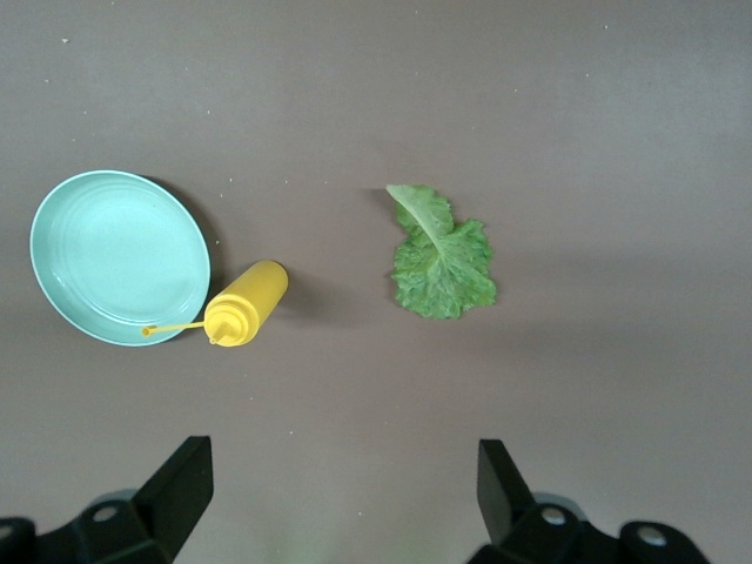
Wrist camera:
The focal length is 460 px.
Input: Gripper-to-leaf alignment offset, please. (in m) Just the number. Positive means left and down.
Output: -0.081, -0.032
